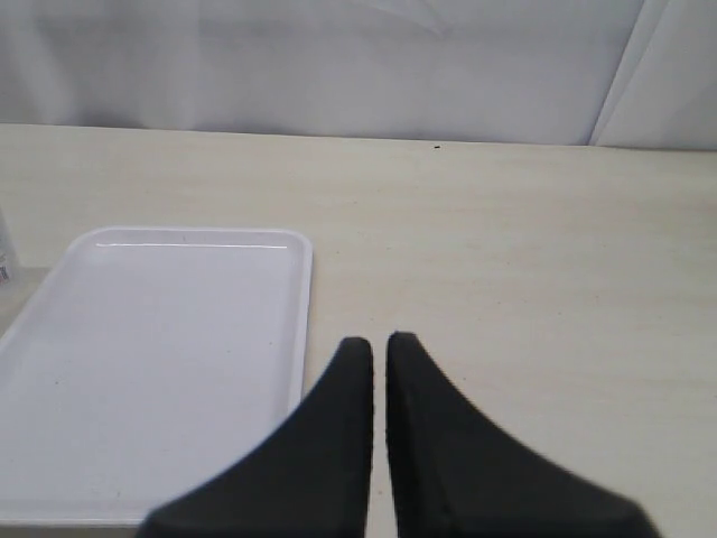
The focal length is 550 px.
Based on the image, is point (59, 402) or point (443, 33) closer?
point (59, 402)

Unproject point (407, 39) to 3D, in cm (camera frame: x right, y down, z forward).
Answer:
(5.1, -21.2, 56.5)

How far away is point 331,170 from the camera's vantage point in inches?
22.07

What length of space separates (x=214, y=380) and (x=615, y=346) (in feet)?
0.84

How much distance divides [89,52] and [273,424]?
0.49 metres

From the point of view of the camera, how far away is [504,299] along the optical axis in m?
0.40

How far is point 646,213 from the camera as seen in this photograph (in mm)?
505

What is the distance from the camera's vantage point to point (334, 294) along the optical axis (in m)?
0.40

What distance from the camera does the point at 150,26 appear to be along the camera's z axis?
0.58 metres

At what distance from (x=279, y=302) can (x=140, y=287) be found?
10.3cm

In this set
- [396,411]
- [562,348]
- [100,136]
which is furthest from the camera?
[100,136]

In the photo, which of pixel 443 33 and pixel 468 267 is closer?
pixel 468 267

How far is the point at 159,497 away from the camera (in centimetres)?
27.1

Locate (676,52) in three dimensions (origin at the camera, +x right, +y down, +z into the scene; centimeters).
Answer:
(31.3, -19.2, 54.7)

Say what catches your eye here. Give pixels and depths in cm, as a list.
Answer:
- tray (169, 337): 36.0 cm

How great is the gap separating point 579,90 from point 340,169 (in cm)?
26.5

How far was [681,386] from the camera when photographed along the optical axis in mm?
336

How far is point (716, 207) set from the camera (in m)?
0.52
